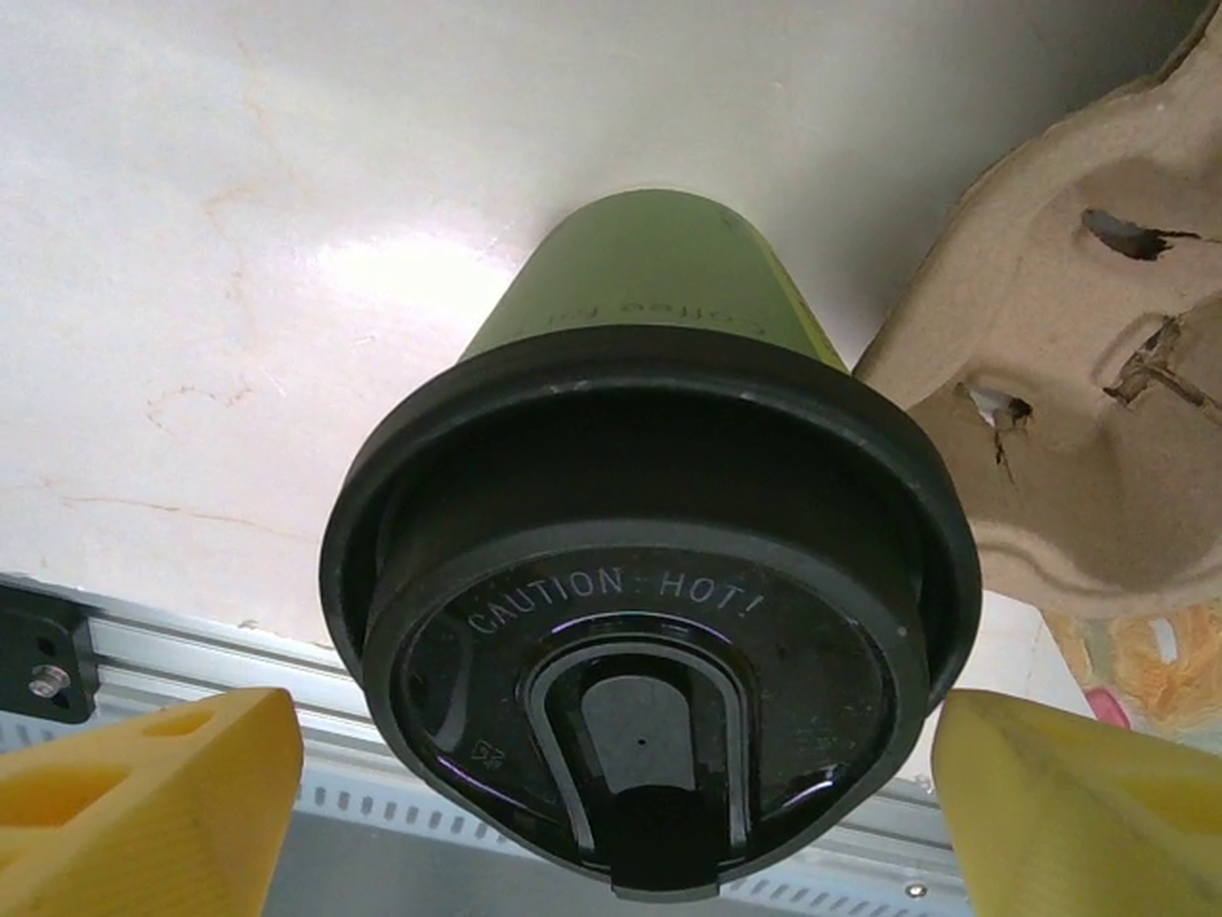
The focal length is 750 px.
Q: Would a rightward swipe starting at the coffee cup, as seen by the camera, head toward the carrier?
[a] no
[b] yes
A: [b] yes
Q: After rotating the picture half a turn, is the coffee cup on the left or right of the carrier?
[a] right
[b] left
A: [a] right
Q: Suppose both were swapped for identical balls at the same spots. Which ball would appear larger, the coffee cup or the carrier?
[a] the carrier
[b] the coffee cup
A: [b] the coffee cup
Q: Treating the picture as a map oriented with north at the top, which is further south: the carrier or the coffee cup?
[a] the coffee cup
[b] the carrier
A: [a] the coffee cup
